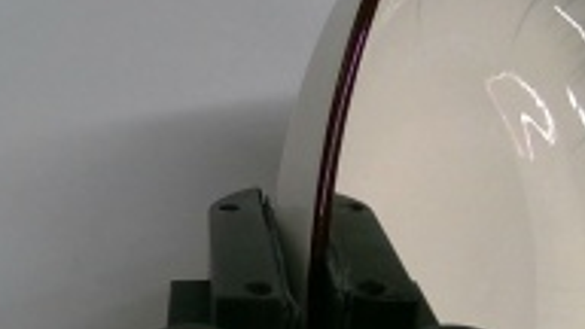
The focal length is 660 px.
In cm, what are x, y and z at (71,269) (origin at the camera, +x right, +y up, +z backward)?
(-5.0, -2.3, -14.3)

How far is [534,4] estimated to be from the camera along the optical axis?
0.18m

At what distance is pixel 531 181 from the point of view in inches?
7.83

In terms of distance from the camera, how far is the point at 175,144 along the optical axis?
0.17 meters

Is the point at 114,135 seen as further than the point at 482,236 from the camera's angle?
No

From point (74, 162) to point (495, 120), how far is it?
0.11 m

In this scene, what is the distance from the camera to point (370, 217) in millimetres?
101

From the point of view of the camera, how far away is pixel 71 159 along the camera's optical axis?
0.15 meters

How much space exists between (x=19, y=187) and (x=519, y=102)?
13.4 cm

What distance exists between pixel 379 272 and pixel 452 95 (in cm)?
10.3

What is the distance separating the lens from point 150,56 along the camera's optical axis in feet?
0.57

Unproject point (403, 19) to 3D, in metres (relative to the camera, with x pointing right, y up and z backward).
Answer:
(0.024, 0.032, -0.156)

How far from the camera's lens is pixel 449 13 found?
6.66 inches

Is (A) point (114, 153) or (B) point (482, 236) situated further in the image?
(B) point (482, 236)

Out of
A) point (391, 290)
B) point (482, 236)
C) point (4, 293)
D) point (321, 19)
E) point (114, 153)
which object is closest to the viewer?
point (391, 290)

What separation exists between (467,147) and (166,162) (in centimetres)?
8.0

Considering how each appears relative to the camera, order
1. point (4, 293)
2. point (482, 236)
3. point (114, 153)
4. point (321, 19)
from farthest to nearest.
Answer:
point (321, 19) > point (482, 236) > point (114, 153) > point (4, 293)

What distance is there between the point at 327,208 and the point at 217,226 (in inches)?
0.65

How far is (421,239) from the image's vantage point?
0.568 feet

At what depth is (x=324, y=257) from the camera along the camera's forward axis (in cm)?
8.8

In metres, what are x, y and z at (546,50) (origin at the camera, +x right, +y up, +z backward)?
(0.068, 0.030, -0.192)

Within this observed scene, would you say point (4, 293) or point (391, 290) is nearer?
point (391, 290)
